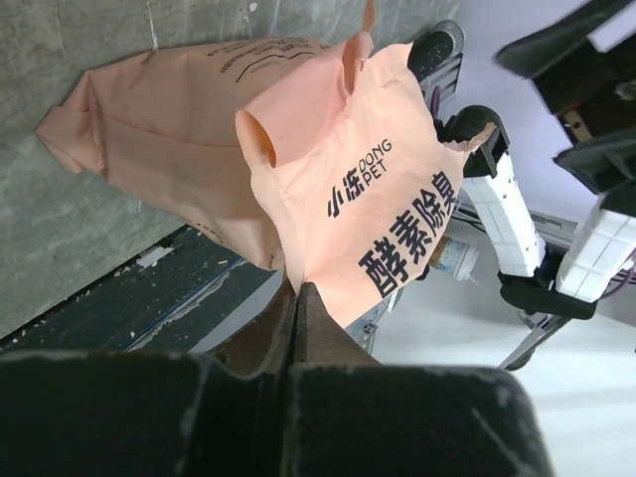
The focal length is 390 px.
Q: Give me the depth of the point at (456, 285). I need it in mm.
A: 1095 millimetres.
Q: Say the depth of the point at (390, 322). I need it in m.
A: 1.355 metres.
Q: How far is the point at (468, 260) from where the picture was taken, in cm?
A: 87.7 centimetres.
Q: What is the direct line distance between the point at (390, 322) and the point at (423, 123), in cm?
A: 119.5 centimetres.
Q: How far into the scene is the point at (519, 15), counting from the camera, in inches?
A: 24.9 inches.
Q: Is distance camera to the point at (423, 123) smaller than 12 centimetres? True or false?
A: False.
